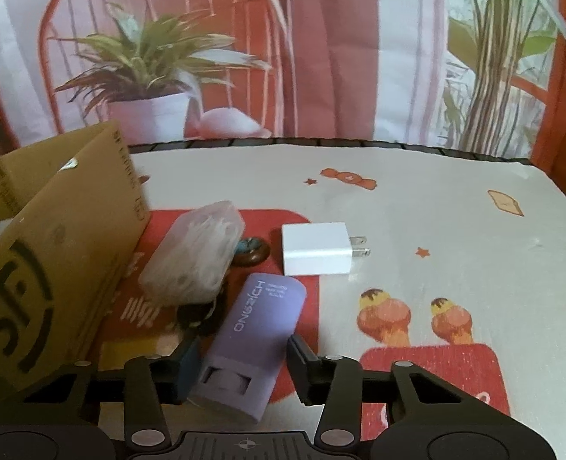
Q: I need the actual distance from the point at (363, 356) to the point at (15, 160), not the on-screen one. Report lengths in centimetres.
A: 34.4 centimetres
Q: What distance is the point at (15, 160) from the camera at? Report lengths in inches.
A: 9.1 inches
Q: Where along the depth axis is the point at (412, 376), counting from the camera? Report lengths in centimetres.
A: 8.0 centimetres
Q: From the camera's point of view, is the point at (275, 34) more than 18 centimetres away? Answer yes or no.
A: yes
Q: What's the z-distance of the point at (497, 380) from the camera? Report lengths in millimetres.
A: 151 millimetres
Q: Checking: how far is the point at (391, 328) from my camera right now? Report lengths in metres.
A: 0.189 metres
